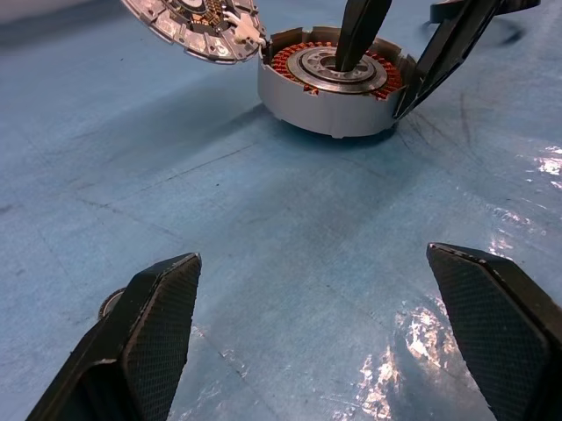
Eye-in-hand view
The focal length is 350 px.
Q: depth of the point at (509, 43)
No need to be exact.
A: approx. 11 inches
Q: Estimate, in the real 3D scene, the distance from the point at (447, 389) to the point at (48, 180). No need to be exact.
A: approx. 9 inches
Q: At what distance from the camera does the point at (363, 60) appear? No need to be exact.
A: approx. 8 inches
